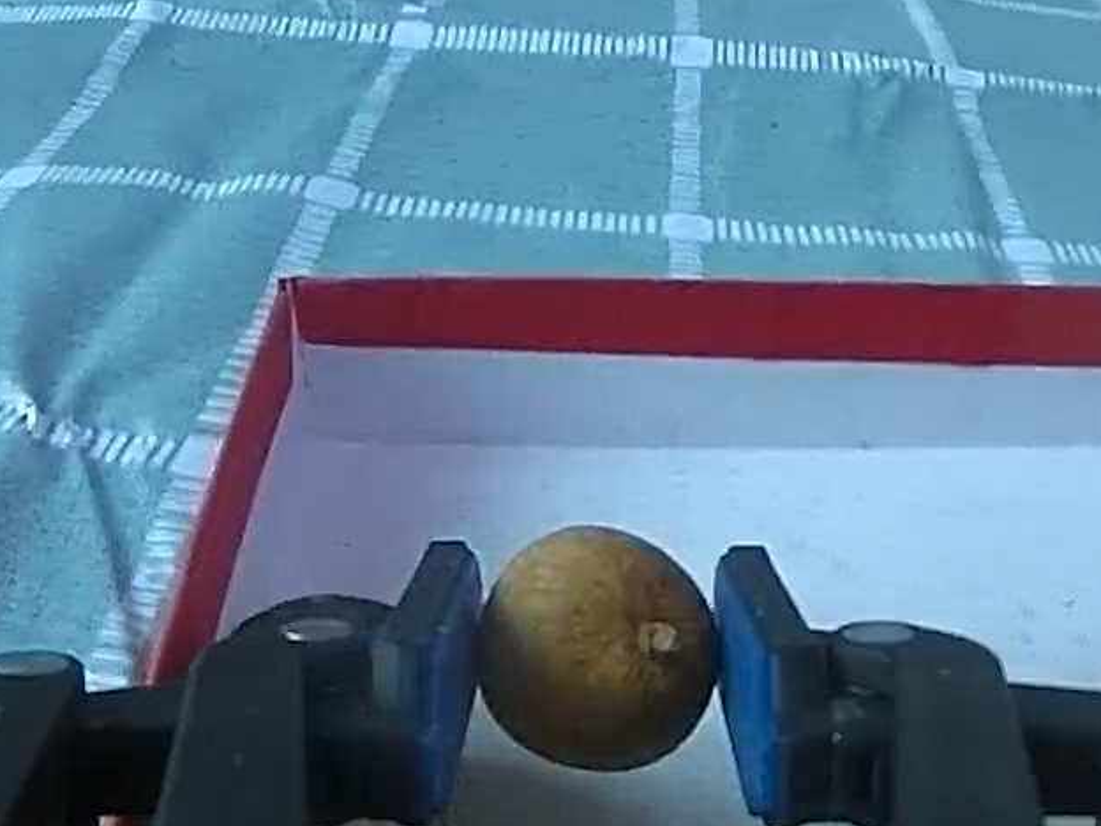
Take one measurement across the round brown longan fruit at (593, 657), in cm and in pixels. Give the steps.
Physical size ≈ 2.5 cm
Edges: (545, 755), (650, 545)
Apparent size = √((650 - 545)² + (755 - 545)²) = 235 px
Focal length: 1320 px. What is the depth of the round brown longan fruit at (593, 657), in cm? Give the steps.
Depth = focal length × physical size / apparent size = 1320 × 2.5 / 235 = 14.0 cm
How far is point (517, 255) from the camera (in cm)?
31.7
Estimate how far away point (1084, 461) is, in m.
0.25
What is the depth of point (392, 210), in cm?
33.0
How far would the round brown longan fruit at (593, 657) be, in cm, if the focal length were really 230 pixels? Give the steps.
Depth = focal length × physical size / apparent size = 230 × 2.5 / 235 = 2.4 cm
